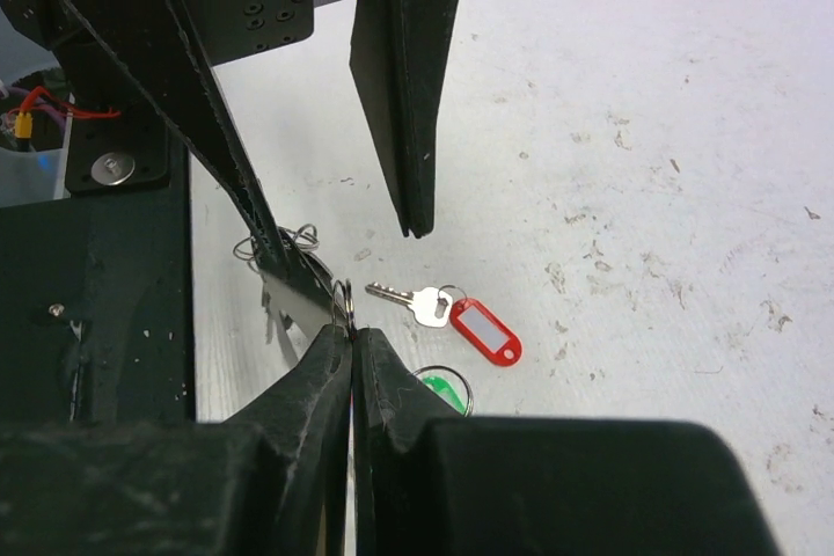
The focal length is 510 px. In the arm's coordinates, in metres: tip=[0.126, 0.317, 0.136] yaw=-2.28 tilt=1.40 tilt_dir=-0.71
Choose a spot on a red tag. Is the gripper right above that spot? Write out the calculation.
Red tag: at (475, 321)
Where the gripper would land: (355, 440)
Offset right in the picture ≈ 0.071 m
Offset up in the picture ≈ 0.069 m
Picture right, in the arm's axes = (cos(yaw), sin(yaw)) = (cos(-2.28), sin(-2.28)) = (-0.651, -0.759)
Picture up, in the arm's axes = (-sin(yaw), cos(yaw)) = (0.759, -0.651)
Move = offset right × picture right + offset up × picture up = 0.071 × (-0.651, -0.759) + 0.069 × (0.759, -0.651) = (0.006, -0.099) m
New position = tip + move = (0.126, 0.317) + (0.006, -0.099) = (0.132, 0.218) m
Distance to move = √(0.006² + (-0.099)²) = 0.099 m
Lined up (within 0.02 m)? 0.099 ≥ 0.02, so no
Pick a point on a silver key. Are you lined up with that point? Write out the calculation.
Silver key: at (428, 301)
Where the gripper would land: (355, 440)
Offset right in the picture ≈ 0.044 m
Offset up in the picture ≈ 0.082 m
Picture right, in the arm's axes = (cos(yaw), sin(yaw)) = (cos(-2.28), sin(-2.28)) = (-0.651, -0.759)
Picture up, in the arm's axes = (-sin(yaw), cos(yaw)) = (0.759, -0.651)
Move = offset right × picture right + offset up × picture up = 0.044 × (-0.651, -0.759) + 0.082 × (0.759, -0.651) = (0.034, -0.087) m
New position = tip + move = (0.126, 0.317) + (0.034, -0.087) = (0.160, 0.230) m
Distance to move = √(0.034² + (-0.087)²) = 0.093 m
Lined up (within 0.02 m)? 0.093 ≥ 0.02, so no
